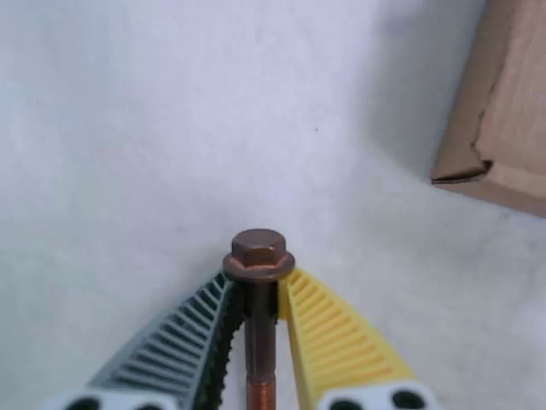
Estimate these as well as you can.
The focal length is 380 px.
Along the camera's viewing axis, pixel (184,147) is 162mm out.
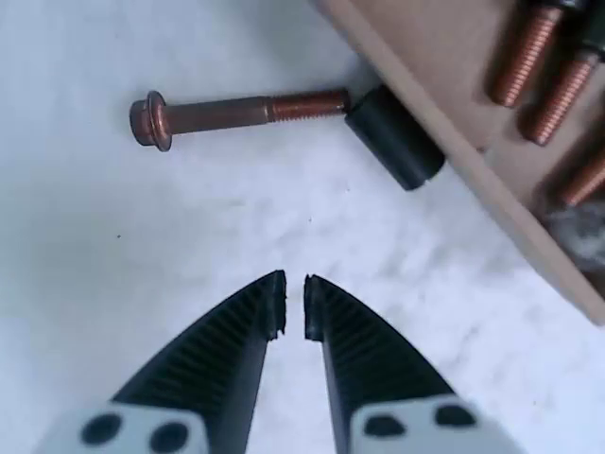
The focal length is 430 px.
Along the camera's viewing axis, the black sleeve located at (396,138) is 144mm out.
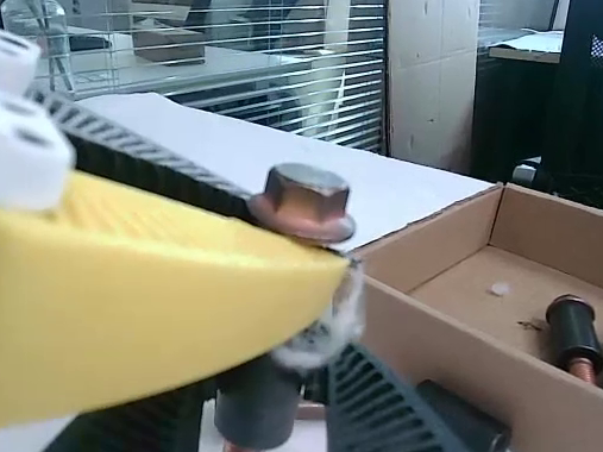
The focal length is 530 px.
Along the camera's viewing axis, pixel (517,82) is 1900mm out.
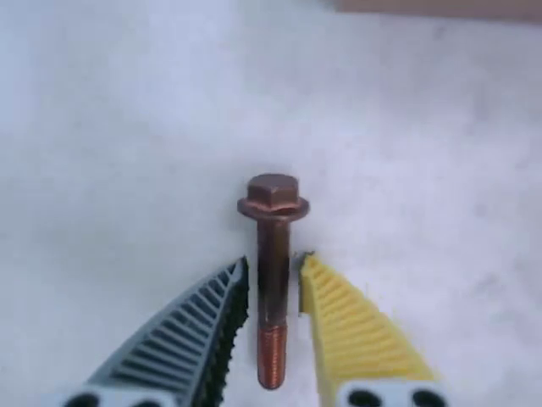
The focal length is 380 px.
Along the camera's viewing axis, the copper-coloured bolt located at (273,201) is 114mm out.
